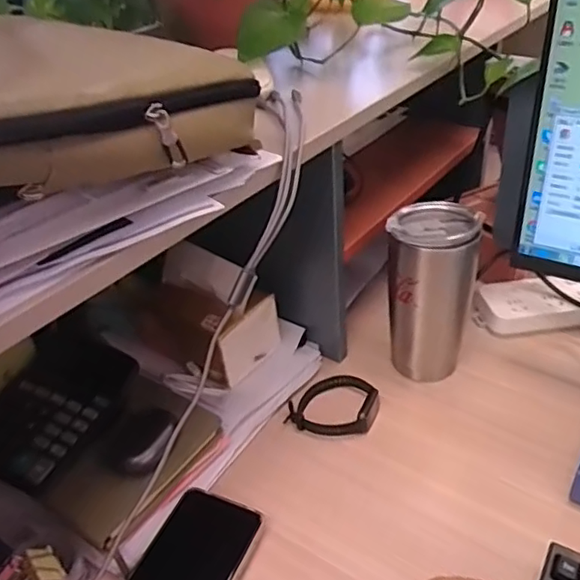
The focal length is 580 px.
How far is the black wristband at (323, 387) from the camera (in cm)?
59.4
